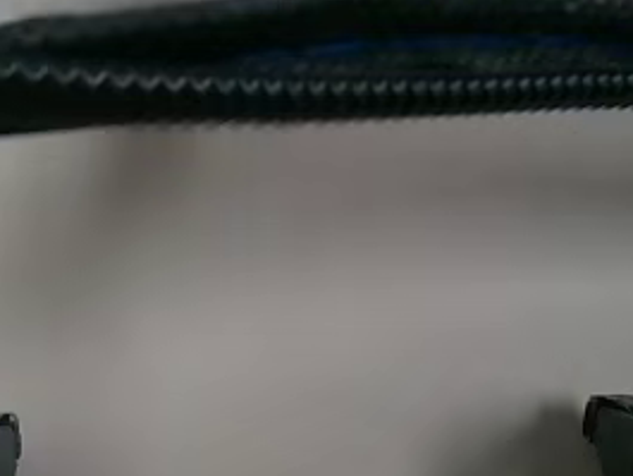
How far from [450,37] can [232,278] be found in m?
0.04

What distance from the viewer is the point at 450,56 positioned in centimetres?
8.5

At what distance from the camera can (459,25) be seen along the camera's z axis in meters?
0.08

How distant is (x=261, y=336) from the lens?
0.349ft

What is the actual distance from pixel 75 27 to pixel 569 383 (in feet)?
0.23

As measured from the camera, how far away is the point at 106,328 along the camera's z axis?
4.12 inches

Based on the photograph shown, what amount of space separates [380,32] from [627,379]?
0.177 ft

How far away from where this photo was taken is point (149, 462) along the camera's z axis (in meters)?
0.10

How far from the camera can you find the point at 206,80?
73 mm

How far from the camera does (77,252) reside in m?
0.11

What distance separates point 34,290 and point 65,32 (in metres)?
0.04

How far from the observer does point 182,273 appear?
107mm

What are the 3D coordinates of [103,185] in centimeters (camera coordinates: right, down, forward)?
(-2.5, -0.6, 10.9)

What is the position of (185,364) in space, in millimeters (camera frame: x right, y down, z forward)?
(-15, 14, 104)

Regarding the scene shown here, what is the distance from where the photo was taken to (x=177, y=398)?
4.05 inches

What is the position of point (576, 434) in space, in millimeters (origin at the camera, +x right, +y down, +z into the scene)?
(29, 22, 109)

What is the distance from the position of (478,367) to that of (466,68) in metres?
0.04
